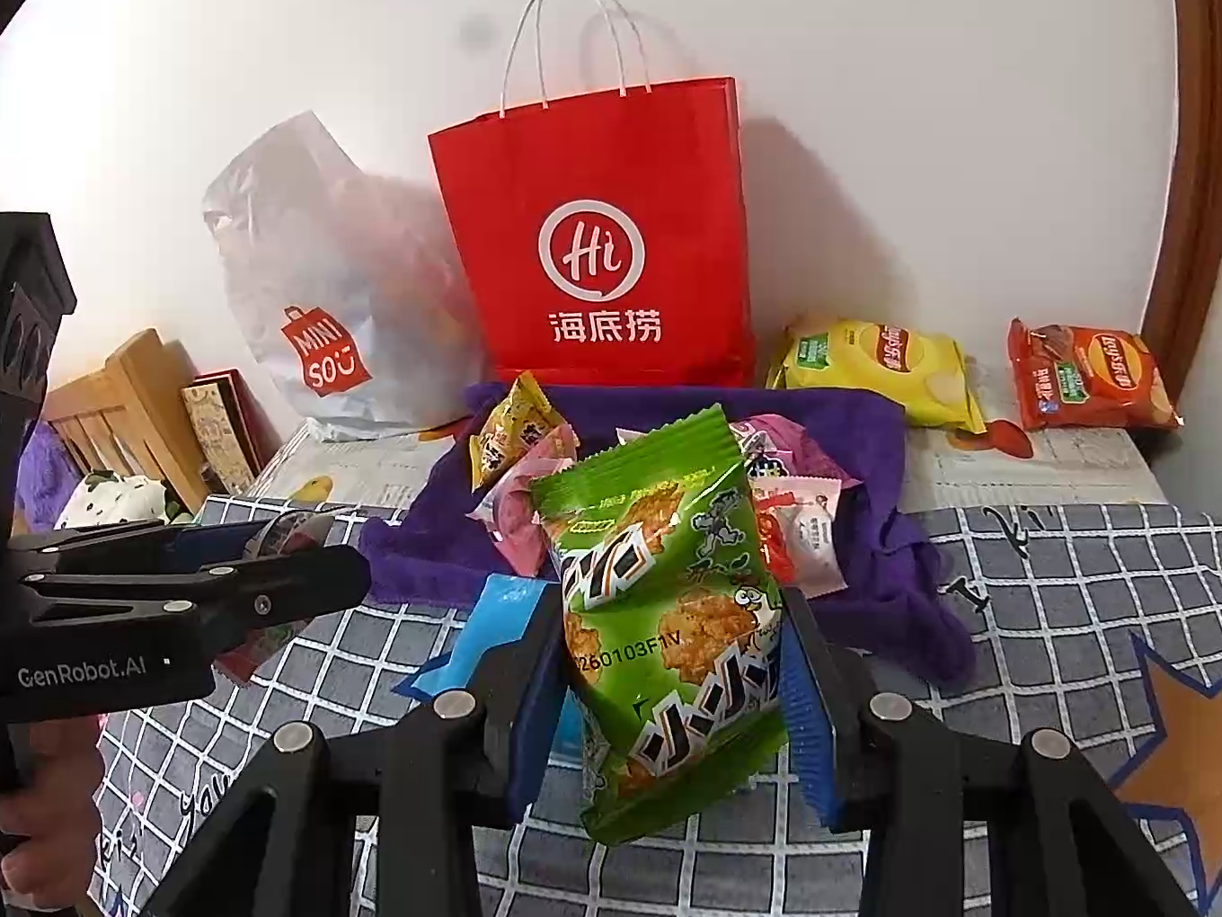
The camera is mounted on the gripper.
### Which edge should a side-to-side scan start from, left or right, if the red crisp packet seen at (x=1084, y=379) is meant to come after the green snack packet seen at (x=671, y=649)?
left

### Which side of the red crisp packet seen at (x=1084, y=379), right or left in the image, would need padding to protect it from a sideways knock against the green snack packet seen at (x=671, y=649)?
left

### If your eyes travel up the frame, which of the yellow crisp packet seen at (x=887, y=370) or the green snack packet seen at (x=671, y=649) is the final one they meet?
the yellow crisp packet

